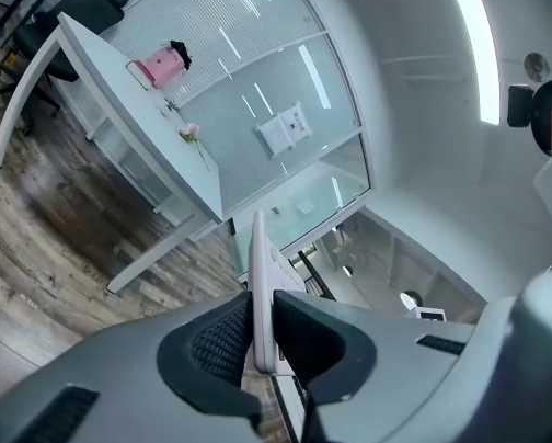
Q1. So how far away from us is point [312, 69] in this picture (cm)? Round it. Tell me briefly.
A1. The depth of point [312, 69] is 127 cm.

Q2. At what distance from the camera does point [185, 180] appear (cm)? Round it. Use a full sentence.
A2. From where the picture was taken, point [185, 180] is about 50 cm away.

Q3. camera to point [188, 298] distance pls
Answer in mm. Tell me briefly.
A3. Point [188, 298] has a depth from the camera of 1206 mm.

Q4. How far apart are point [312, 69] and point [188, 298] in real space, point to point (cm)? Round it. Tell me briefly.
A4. Going straight from point [312, 69] to point [188, 298] covers 242 cm.

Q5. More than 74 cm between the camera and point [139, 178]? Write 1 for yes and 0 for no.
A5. 1

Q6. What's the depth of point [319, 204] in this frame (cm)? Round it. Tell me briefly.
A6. The camera is separated from point [319, 204] by 262 cm.

